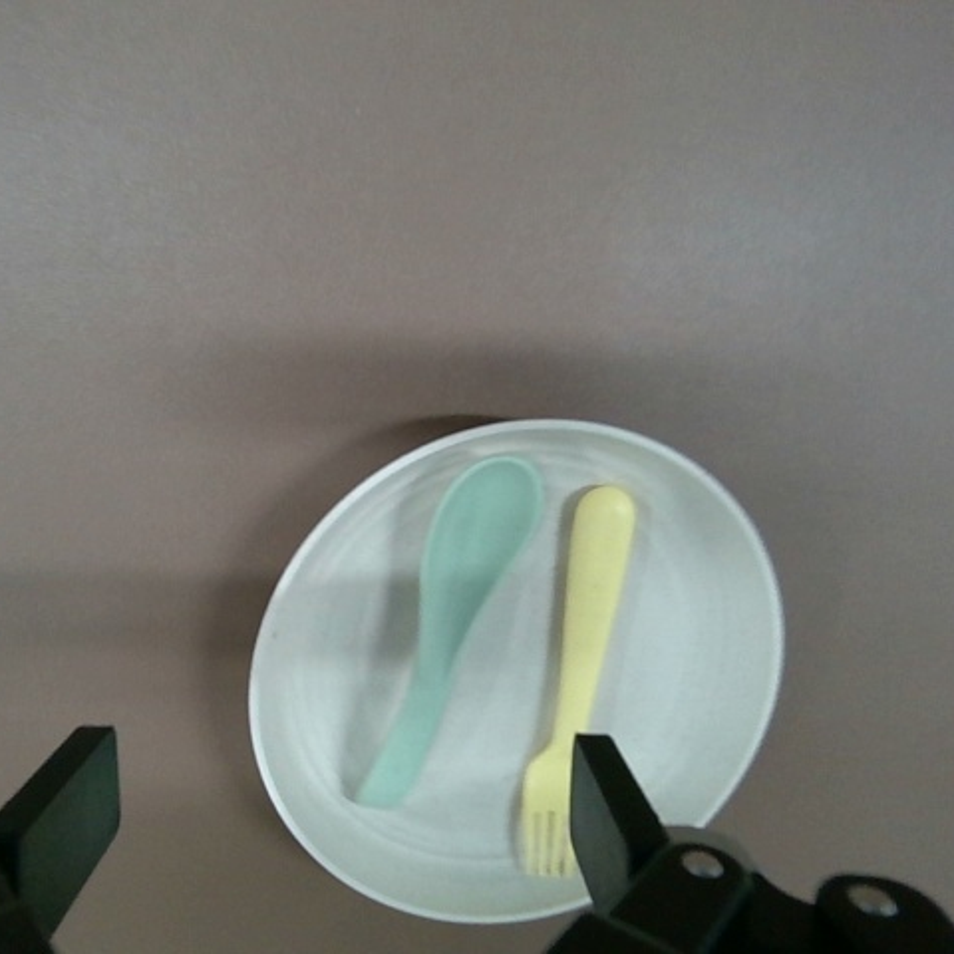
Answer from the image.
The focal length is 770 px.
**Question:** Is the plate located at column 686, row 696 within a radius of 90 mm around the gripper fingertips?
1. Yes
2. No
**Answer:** 2

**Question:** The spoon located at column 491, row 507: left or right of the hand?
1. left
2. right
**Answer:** 2

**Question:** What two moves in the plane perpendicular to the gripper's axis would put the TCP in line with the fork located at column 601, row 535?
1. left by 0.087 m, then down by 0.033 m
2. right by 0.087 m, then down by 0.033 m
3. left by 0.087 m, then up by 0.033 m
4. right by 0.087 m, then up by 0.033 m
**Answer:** 4

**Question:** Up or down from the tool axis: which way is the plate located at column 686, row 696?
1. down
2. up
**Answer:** 1

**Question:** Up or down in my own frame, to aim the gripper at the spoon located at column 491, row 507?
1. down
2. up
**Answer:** 2

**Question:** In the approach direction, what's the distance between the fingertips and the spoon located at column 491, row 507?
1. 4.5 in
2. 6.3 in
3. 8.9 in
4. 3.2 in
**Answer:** 1

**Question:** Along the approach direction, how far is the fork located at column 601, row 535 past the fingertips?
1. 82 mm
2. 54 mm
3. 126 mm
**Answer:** 3

